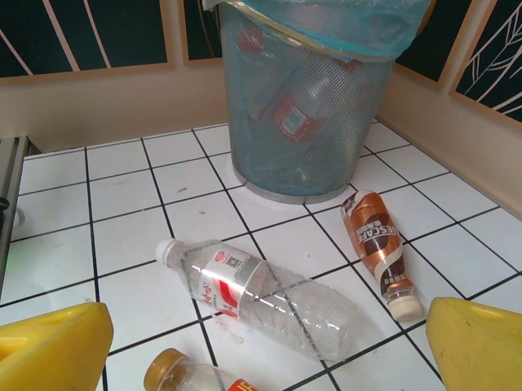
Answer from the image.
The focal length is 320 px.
How far is the brown-labelled bottle located at (376, 239) from the end effector fingertips?
[A] 22 centimetres
[B] 32 centimetres
[C] 46 centimetres
B
How much more must the gripper move forward for its fingers to be level with the label located at (229, 270)?
[A] 19 centimetres
[B] 11 centimetres
A
how far in front of the tool tip is the bin located at (308, 63), along the approach
[A] 29 centimetres
[B] 17 centimetres
A
Say whether the arm needs to shift left or right to align with the bin located at (308, 63).
[A] right
[B] left
A
I'm aiming for the label located at (229, 270): left or right from here?
[A] right
[B] left
B
need the TCP aimed at the bin located at (308, 63), camera frame up or down?
[A] down
[B] up
B
